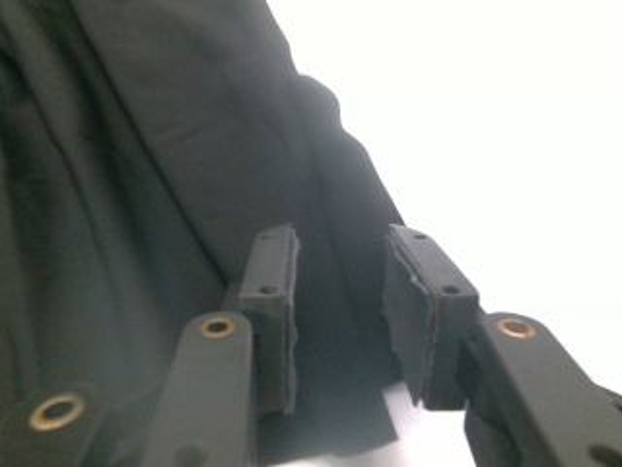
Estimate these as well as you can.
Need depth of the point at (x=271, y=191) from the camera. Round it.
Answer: approximately 6 in
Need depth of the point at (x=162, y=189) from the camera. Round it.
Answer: approximately 6 in
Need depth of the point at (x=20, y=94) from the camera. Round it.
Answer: approximately 7 in
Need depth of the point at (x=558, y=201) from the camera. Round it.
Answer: approximately 6 in
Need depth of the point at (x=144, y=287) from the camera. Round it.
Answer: approximately 5 in
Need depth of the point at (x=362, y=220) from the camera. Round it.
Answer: approximately 5 in
